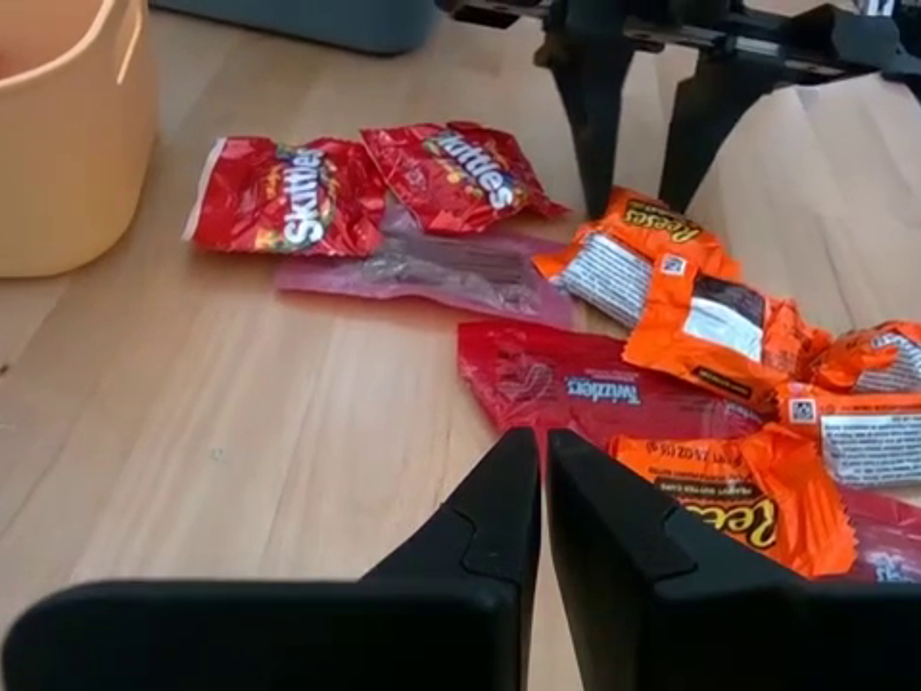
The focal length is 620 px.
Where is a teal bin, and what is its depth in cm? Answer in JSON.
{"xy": [380, 27], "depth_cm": 32.5}
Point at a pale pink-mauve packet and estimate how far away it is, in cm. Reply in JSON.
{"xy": [474, 275], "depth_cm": 24.4}
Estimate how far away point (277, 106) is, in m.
0.300
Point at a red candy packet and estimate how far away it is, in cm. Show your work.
Position in the image: (290, 198)
Edge pixels: (197, 193), (381, 198)
Size in pixels = sqrt((381 - 197)**2 + (198 - 193)**2) = 184 px
Actual size ~ 7.1 cm
Distance = focal length * actual size / size in pixels = 620 * 7.1 / 184 = 23.9 cm
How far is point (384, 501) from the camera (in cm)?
18.7
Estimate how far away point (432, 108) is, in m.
0.321
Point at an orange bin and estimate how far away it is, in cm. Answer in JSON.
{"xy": [10, 156], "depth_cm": 17.0}
